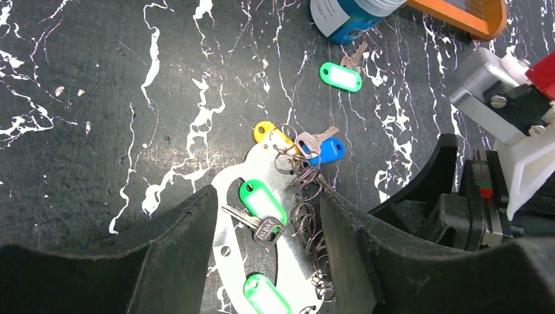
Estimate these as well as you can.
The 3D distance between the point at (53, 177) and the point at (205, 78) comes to 12 cm.
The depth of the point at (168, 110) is 21 cm.
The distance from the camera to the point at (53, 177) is 18 cm.
